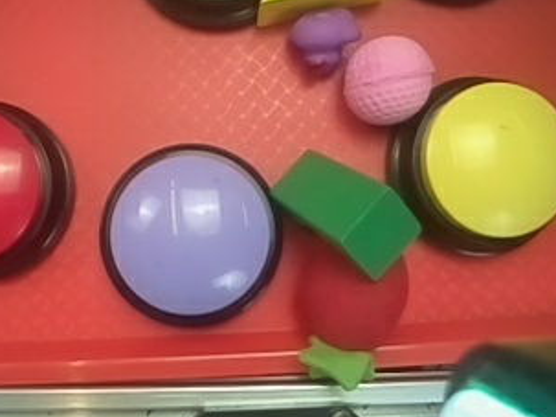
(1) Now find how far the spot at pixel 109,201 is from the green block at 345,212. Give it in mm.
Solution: Close to 108 mm.
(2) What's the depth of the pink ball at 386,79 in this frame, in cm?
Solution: Somewhere near 27.2 cm.
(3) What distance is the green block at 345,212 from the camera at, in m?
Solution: Looks like 0.245 m.
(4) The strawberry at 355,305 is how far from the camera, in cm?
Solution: 26.2 cm from the camera.
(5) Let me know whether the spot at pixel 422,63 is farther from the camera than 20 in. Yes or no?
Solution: No.
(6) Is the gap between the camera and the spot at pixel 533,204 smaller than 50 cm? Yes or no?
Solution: Yes.
